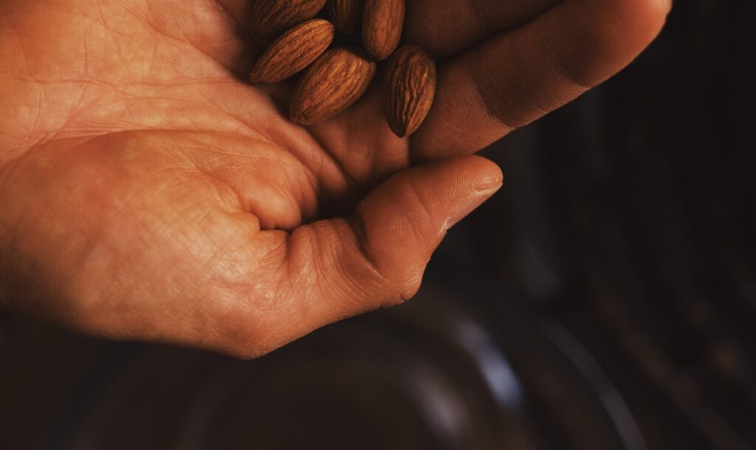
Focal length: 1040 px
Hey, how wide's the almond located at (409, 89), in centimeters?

Approximately 1.2 centimeters

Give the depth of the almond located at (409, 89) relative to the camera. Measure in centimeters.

Approximately 24.6 centimeters

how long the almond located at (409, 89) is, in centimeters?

Approximately 2.2 centimeters

